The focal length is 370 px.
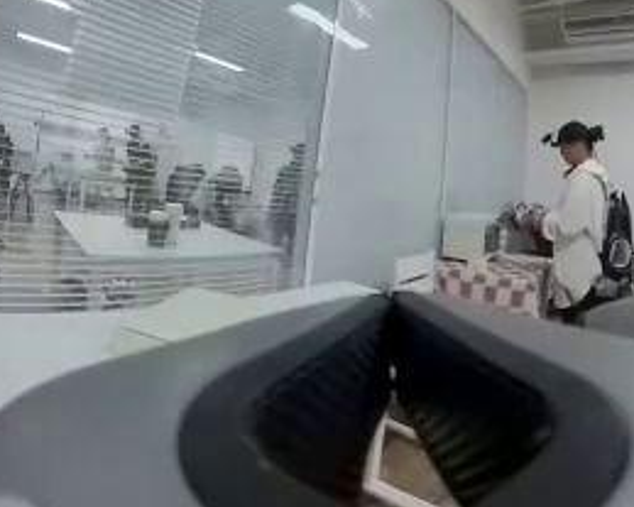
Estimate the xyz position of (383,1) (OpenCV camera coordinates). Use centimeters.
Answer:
(27.3, -110.3, 134.0)

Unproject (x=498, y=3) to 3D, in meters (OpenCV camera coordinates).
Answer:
(1.506, -2.001, 2.304)

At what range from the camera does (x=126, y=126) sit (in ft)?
2.741

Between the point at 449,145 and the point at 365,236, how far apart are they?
35.64 inches

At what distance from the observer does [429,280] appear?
1832mm

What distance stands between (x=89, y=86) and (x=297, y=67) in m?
0.667

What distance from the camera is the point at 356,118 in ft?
4.556

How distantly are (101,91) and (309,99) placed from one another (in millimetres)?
686

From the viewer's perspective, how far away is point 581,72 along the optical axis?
2.892 m

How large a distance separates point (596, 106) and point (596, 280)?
8.322 ft

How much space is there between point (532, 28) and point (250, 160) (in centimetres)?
354.7

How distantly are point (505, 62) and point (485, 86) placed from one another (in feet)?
1.932

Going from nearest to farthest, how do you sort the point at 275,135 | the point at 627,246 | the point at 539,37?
the point at 275,135, the point at 627,246, the point at 539,37

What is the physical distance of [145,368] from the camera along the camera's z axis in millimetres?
83

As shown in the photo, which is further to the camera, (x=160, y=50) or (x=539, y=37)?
(x=539, y=37)

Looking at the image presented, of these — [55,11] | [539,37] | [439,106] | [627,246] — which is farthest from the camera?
[539,37]

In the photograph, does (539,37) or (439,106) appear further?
(539,37)

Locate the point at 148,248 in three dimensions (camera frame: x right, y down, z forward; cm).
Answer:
(-44.3, 0.5, 97.8)

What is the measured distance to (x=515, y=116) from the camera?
2933mm

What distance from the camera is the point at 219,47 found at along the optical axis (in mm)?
929

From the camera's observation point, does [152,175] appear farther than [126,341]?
Yes

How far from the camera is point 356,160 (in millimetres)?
1444

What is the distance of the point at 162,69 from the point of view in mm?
848
